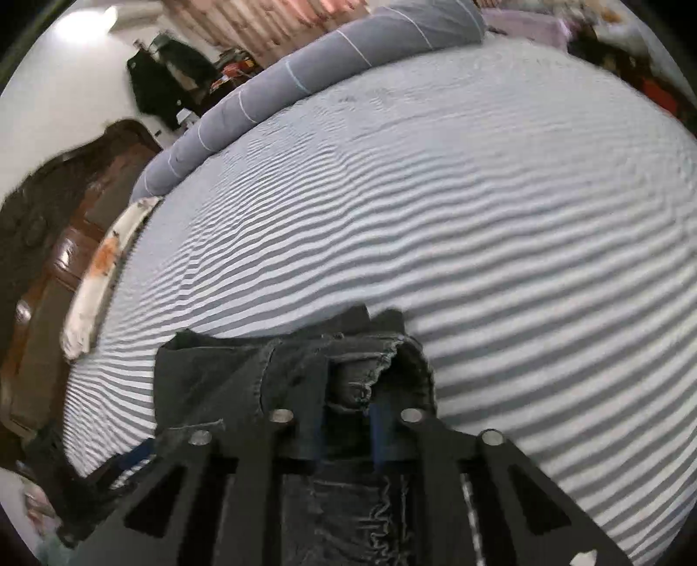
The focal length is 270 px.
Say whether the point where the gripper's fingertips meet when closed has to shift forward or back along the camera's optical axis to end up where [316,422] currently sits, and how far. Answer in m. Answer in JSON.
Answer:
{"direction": "back", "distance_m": 0.049}

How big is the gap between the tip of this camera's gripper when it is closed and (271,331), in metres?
0.111

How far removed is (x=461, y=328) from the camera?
0.152m

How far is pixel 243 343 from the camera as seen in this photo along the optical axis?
0.731 feet

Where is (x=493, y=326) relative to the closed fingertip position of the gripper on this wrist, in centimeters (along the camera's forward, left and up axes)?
(1.4, -8.8, 1.7)

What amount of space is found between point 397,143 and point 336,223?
0.139 m

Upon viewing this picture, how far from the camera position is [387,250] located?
0.675 ft

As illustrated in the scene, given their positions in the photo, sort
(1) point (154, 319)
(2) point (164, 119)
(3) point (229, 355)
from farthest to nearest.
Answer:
(2) point (164, 119) → (1) point (154, 319) → (3) point (229, 355)

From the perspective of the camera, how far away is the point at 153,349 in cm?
30.8

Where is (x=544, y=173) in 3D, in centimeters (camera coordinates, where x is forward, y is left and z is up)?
(17.2, -17.7, 10.8)

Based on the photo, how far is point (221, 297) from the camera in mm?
279

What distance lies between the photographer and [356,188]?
0.266m

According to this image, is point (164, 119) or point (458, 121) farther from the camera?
point (164, 119)

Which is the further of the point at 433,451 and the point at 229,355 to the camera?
the point at 229,355

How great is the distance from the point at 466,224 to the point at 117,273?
95.2cm

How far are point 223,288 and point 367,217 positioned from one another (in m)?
0.180

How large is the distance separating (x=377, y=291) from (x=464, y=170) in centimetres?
14.7

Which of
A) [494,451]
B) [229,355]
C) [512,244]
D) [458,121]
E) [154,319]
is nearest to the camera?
[494,451]

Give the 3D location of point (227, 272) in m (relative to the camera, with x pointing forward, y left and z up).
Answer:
(0.300, 0.143, 0.027)

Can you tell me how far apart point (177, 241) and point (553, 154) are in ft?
2.029

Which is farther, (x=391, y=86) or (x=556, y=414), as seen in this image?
(x=391, y=86)

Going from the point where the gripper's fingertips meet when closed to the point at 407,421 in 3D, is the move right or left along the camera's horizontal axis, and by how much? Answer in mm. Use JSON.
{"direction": "right", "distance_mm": 19}

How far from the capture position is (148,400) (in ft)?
0.844

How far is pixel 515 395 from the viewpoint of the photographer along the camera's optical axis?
0.119 m

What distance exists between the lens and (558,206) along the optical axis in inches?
6.05

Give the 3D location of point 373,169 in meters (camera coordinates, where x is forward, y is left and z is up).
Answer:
(0.273, -0.030, 0.140)

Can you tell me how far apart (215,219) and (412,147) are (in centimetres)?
33.4
